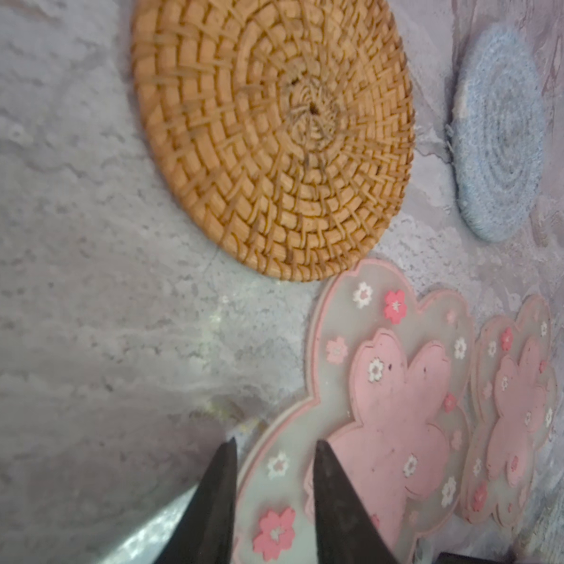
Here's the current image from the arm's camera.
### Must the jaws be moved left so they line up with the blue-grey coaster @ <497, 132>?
No

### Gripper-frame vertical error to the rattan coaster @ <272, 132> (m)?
Up by 0.081 m

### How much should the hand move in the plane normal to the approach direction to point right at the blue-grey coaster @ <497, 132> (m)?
Right by 0.121 m, up by 0.076 m

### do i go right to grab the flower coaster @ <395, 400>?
Yes

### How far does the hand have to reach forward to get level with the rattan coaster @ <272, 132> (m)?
0.042 m

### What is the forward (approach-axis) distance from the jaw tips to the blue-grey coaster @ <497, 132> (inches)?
4.8 in

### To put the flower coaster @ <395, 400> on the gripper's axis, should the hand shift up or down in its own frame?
Down

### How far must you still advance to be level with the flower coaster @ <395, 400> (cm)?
4.4 cm

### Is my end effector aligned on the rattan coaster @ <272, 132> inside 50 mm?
No

